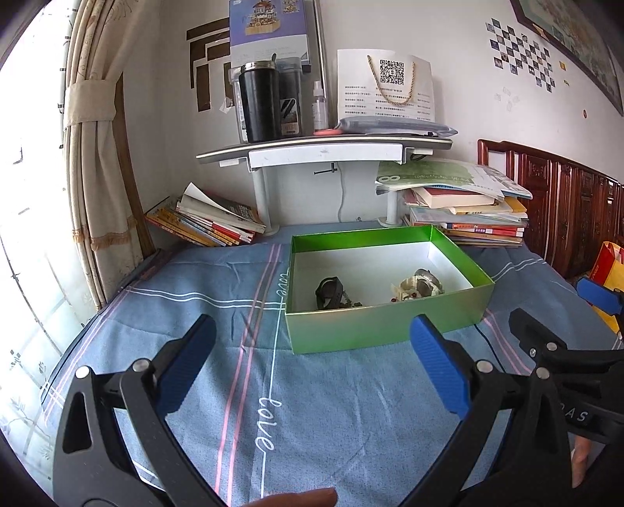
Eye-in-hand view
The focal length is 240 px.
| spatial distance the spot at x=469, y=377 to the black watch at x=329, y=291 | 0.294m |
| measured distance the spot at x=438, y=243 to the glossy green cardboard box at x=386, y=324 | 0.230m |
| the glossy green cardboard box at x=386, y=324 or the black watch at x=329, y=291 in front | The glossy green cardboard box |
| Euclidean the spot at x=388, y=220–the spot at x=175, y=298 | 0.548m |
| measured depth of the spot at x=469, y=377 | 0.060m |
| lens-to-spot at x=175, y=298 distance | 0.395m |
